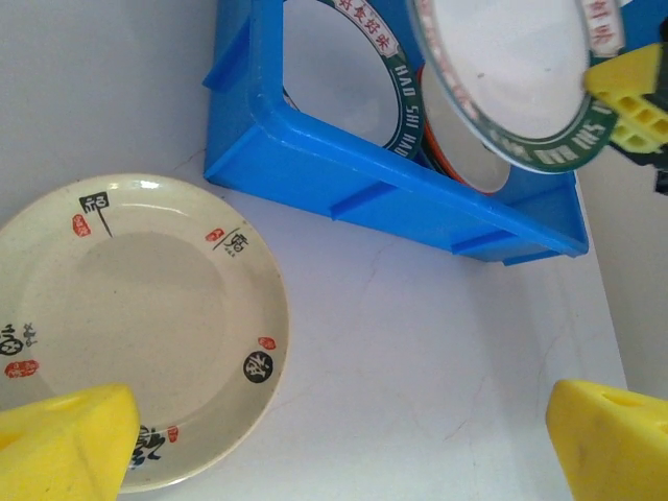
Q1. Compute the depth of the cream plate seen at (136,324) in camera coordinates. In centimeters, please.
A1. 20.6

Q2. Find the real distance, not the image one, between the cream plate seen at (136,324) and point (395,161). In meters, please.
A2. 0.157

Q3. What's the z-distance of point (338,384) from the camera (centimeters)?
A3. 27.9

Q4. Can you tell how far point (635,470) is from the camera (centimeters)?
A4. 6.8

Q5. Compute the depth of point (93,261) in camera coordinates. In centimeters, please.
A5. 20.0

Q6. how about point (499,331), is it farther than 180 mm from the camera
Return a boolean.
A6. True

